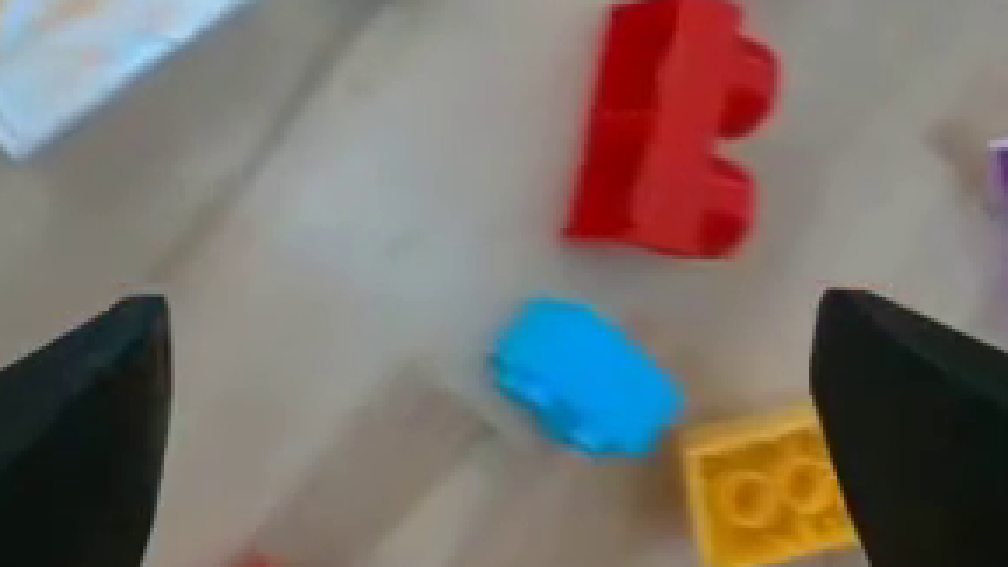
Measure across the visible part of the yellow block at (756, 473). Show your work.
Real size: about 3.6 cm
Endpoints: (743, 422), (780, 561)
Apparent size = sqrt((780 - 743)^2 + (561 - 422)^2) = 144 px
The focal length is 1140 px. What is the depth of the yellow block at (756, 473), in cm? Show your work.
Distance from the camera = focal length * real size / apparent size = 1140 * 3.6 / 144 = 28.5 cm
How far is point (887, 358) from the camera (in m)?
0.093
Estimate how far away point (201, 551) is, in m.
0.261
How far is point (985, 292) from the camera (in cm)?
32.6
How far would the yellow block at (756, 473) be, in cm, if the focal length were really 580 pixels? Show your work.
Distance from the camera = focal length * real size / apparent size = 580 * 3.6 / 144 = 14.5 cm
